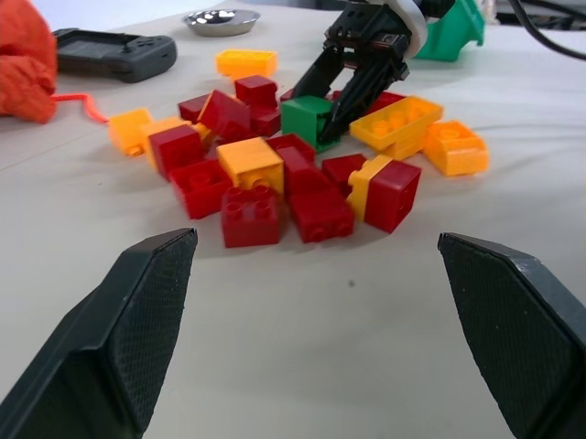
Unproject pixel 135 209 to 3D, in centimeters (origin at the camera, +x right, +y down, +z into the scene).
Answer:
(-10.9, -0.8, 24.9)

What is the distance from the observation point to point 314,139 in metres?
0.29

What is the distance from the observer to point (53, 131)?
0.36 metres

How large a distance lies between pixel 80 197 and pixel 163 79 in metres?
0.26

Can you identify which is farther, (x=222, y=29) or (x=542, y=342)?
(x=222, y=29)

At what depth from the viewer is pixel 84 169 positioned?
294mm

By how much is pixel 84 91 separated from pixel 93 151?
15.1 centimetres

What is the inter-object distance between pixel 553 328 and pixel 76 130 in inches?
15.99

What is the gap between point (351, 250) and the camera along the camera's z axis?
21.1cm

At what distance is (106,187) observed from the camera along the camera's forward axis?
271mm

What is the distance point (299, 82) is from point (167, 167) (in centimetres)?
14.1

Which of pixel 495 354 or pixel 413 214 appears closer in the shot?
pixel 495 354

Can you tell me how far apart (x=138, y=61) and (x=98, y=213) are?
10.42 inches

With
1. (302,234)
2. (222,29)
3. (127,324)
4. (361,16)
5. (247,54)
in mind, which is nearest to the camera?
(127,324)

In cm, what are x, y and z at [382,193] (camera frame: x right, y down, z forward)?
(5.2, -1.6, 21.1)

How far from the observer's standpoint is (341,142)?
31.3cm

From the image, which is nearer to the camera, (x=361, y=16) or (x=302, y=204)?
(x=302, y=204)

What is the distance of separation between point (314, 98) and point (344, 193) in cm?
11.4

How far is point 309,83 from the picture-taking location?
313 millimetres

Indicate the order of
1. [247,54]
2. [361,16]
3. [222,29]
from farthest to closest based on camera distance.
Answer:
[222,29], [247,54], [361,16]

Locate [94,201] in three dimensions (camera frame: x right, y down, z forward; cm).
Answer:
(-14.2, -1.4, 25.7)

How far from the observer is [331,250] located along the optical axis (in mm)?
212

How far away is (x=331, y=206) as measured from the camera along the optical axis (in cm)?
21.6
